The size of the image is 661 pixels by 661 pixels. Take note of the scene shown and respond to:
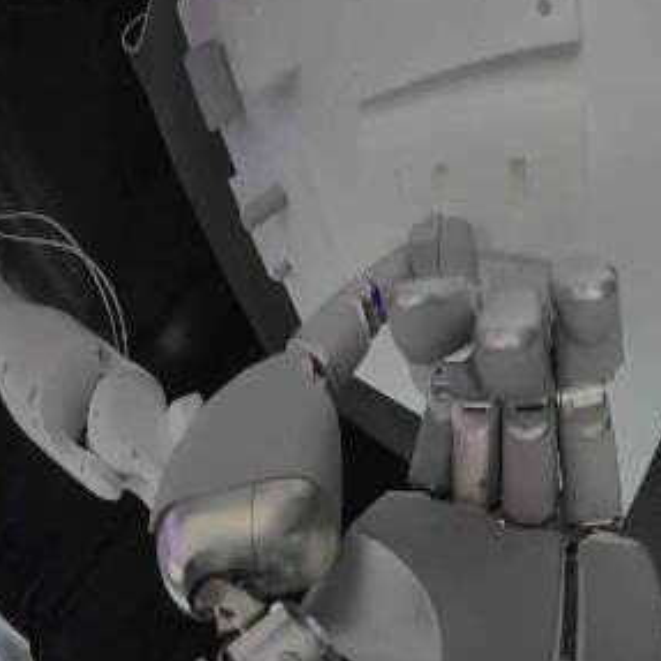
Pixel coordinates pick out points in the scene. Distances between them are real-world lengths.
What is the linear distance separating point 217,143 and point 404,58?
0.299 m

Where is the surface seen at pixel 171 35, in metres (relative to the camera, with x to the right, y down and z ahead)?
(-0.211, -0.279, 0.302)

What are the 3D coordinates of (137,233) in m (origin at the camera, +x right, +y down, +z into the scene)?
(-0.448, -0.168, 0.649)

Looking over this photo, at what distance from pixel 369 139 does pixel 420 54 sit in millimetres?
55

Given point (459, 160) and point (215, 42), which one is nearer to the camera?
point (459, 160)

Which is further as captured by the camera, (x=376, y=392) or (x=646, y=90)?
(x=376, y=392)

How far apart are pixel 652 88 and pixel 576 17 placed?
30mm

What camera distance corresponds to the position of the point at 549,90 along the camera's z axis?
0.251ft

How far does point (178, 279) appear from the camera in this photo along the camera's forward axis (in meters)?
0.743

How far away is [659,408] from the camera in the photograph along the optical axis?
9.1 cm

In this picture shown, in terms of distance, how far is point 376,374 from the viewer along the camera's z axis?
1.063ft

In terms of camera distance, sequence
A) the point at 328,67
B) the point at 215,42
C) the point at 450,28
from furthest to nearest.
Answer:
the point at 215,42, the point at 328,67, the point at 450,28

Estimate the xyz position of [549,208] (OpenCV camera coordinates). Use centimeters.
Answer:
(7.9, -3.7, 9.4)

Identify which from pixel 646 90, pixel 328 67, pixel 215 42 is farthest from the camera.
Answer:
pixel 215 42

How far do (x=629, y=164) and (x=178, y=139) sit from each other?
1.907 feet

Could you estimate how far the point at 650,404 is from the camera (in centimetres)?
9.4

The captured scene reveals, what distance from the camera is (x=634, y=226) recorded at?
0.073 meters

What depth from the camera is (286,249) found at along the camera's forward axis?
0.954ft

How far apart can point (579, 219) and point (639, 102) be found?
4.1 cm

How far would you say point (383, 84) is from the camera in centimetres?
12.2

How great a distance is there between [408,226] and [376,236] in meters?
0.033

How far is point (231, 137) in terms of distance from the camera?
29.4cm

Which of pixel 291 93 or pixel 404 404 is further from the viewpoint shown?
pixel 404 404
